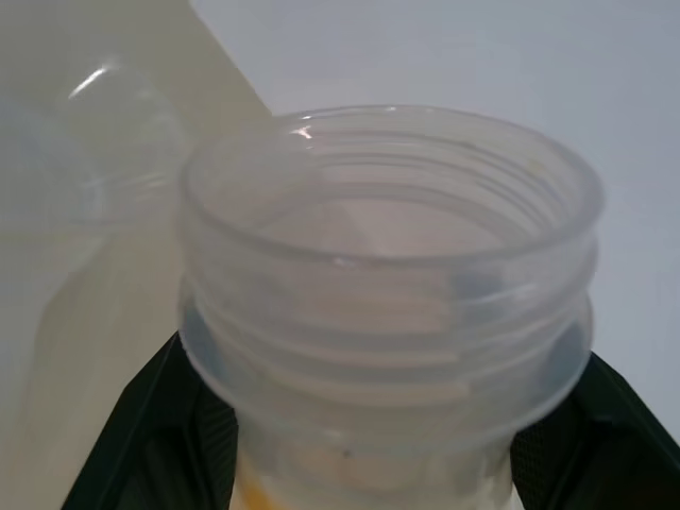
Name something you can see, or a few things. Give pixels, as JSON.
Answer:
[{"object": "clear wide-mouthed flask", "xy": [388, 276]}]

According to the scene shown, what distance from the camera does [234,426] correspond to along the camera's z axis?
0.070 m

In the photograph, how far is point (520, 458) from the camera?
7.2 centimetres

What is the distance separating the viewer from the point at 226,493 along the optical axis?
70mm

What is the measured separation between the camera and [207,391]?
66 mm

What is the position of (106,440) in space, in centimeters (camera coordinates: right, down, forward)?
(-3.3, 2.7, 5.9)

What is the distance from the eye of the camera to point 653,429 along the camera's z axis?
0.061m

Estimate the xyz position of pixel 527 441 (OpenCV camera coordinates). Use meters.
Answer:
(0.030, 0.029, 0.065)

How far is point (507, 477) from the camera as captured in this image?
70 millimetres

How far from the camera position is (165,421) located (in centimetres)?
6.1

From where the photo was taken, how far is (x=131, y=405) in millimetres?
61
